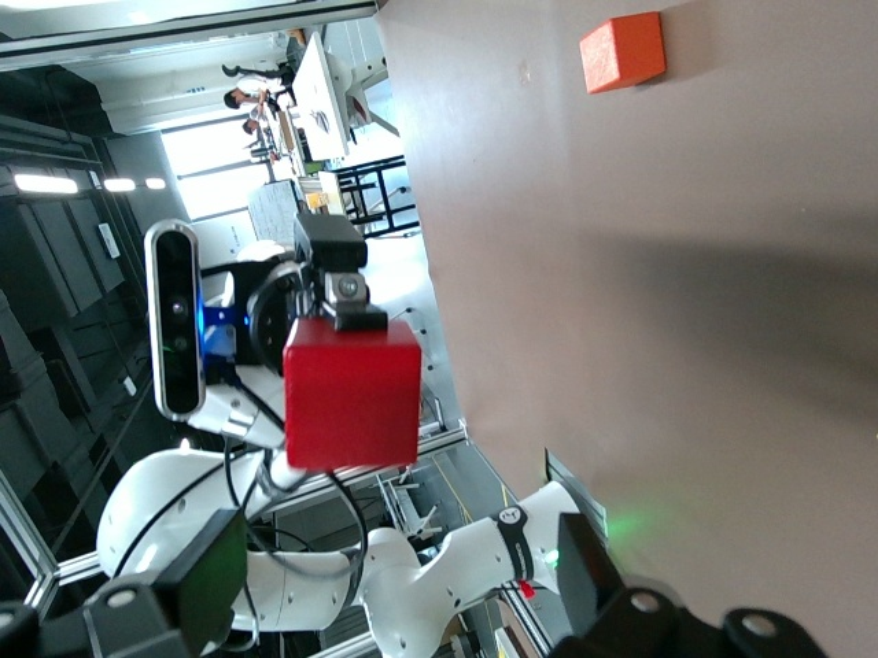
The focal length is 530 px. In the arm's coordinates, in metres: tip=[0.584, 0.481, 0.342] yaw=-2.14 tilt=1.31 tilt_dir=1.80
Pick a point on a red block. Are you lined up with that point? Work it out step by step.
Red block: pixel (351, 383)
Spot straight below the gripper: right of the picture
Error right in the picture: about -0.084 m
Error up in the picture: about -0.037 m
Picture right, in the arm's axes = (cos(yaw), sin(yaw)) = (cos(-2.14), sin(-2.14)) = (-0.539, -0.842)
Picture up, in the arm's axes = (-sin(yaw), cos(yaw)) = (0.842, -0.539)
Move = error right * picture right + error up * picture up = -0.084 * (-0.539, -0.842) + (-0.037) * (0.842, -0.539) = (0.014, 0.091) m
Goal = tip + move = (0.584, 0.481) + (0.014, 0.091) = (0.598, 0.572) m
Distance to move = sqrt(0.014^2 + 0.091^2) = 0.092 m
Lined up (within 0.02 m)? 0.092 >= 0.02, so no
